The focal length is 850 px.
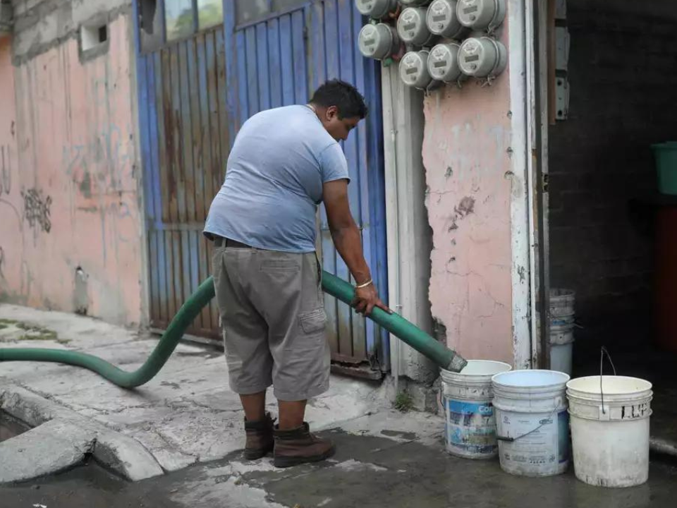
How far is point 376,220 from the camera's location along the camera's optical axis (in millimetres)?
5092

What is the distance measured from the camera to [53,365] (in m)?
6.46

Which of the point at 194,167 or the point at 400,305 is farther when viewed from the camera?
the point at 194,167

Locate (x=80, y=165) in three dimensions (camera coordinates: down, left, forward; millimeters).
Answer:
(-922, 2692, 8809)

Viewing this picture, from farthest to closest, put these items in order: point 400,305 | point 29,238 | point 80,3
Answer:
point 29,238 > point 80,3 > point 400,305

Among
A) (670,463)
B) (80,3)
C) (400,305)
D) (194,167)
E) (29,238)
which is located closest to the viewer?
(670,463)

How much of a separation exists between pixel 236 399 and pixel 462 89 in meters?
2.30

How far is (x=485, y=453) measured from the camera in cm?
403

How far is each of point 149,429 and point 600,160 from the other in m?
3.78

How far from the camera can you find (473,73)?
13.9 feet

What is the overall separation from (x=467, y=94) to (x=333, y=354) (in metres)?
1.98

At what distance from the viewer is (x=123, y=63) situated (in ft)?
25.7

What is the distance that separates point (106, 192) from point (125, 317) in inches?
49.2

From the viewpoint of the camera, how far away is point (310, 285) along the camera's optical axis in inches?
159

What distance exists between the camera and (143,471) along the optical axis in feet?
13.6

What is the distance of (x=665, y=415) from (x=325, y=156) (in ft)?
7.44

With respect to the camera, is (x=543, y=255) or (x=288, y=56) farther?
(x=288, y=56)

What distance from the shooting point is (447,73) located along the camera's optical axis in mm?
4357

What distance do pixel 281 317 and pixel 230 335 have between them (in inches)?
12.9

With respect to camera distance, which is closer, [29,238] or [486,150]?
[486,150]

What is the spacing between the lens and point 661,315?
6.29 meters

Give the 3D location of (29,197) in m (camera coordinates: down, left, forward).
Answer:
(-0.67, 3.67, 10.03)

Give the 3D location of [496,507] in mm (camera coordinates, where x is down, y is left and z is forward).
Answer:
(1037, -645, 3477)
